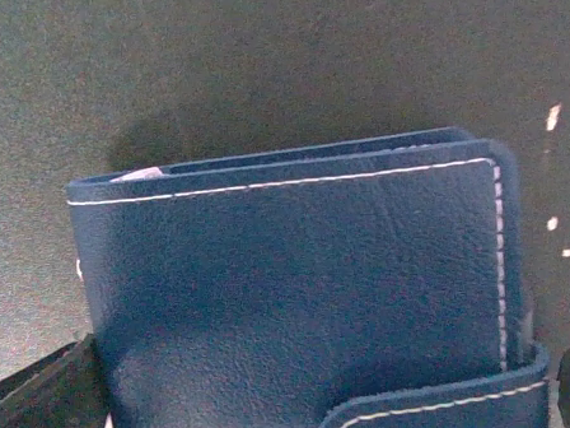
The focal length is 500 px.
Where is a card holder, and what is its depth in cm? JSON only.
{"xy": [299, 310], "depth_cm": 7.9}
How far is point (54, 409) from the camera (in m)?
0.072
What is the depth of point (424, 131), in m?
0.093
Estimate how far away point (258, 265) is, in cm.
7.8
